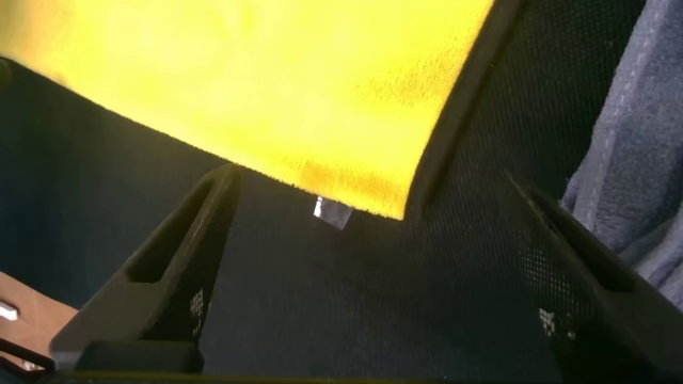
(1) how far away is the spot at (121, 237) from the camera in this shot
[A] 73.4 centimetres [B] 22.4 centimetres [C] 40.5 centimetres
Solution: B
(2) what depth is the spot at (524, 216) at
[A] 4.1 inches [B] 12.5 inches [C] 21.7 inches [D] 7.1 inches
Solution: A
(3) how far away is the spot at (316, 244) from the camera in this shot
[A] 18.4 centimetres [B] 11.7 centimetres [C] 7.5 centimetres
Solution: A
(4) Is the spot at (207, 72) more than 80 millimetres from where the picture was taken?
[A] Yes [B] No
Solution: A
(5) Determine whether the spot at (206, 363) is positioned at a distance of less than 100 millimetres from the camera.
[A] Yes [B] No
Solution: B
